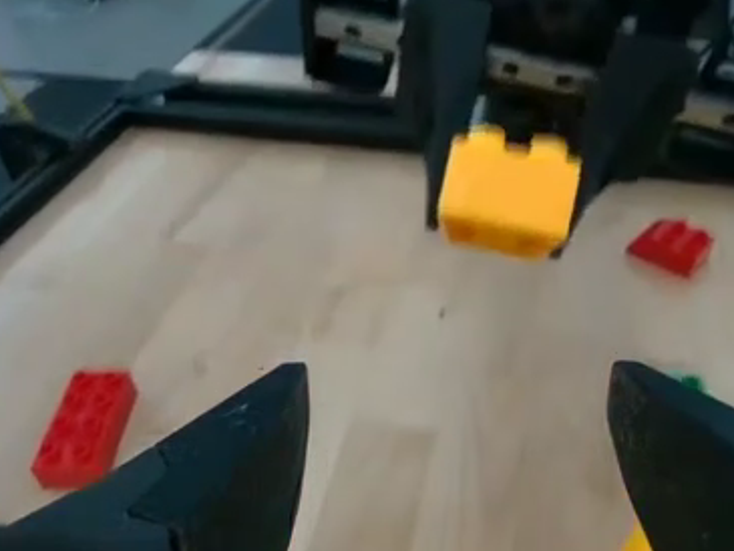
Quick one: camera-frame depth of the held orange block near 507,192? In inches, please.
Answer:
6.8 inches.
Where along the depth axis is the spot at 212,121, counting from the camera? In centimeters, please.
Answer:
61.5 centimeters.
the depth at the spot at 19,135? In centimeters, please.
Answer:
57.4 centimeters.
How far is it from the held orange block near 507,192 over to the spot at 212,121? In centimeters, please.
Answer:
49.3 centimeters.
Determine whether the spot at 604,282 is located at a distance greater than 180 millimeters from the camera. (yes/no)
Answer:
Yes.
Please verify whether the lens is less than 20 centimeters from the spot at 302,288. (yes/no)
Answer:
No.
